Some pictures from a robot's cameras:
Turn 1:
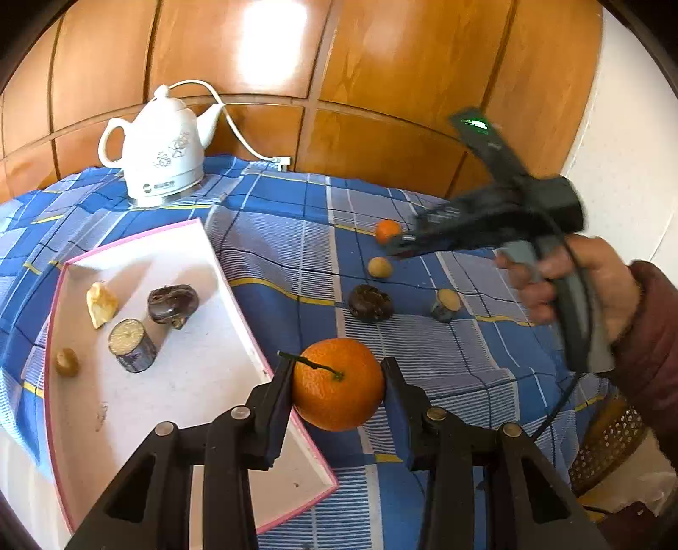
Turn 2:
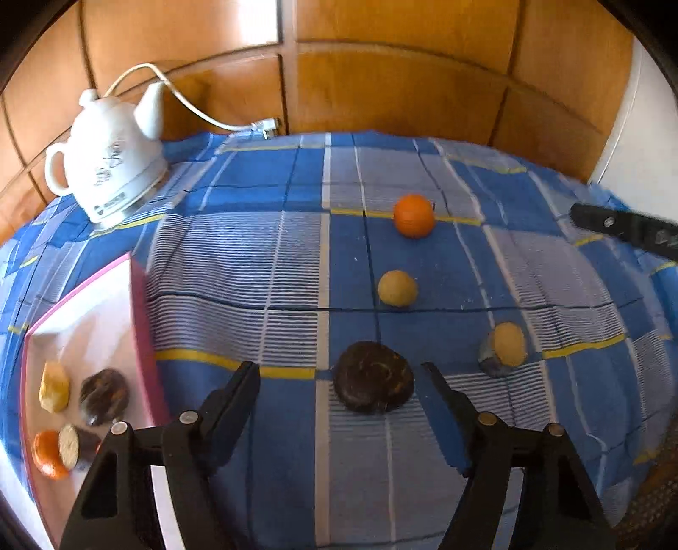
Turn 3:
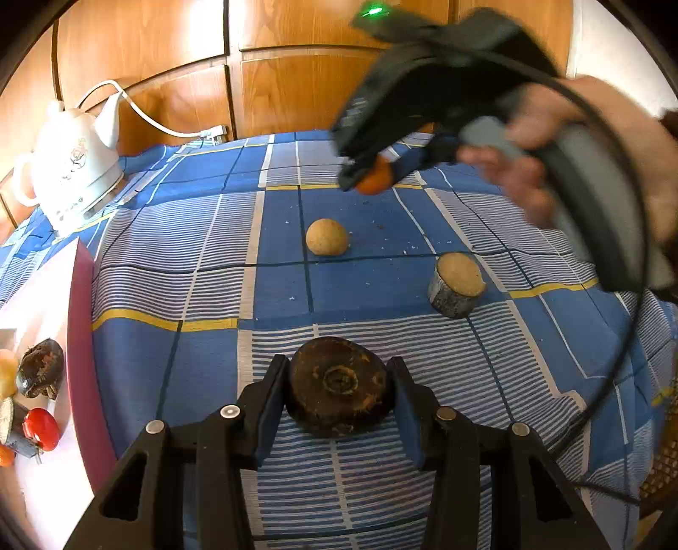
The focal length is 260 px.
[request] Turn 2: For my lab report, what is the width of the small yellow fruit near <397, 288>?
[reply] ~2.9 centimetres
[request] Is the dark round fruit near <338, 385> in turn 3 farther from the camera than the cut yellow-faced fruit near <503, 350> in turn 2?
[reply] nope
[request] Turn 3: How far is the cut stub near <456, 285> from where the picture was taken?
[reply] ~13.4 centimetres
